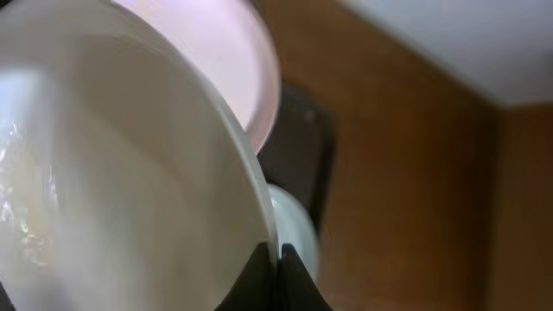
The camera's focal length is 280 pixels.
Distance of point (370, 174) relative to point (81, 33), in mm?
389 millimeters.

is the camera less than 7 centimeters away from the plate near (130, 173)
Nope.

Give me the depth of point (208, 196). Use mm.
108 millimeters.

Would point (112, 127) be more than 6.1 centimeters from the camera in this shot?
Yep.

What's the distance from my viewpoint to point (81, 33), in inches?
4.2 inches.

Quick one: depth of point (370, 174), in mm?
419 millimeters.

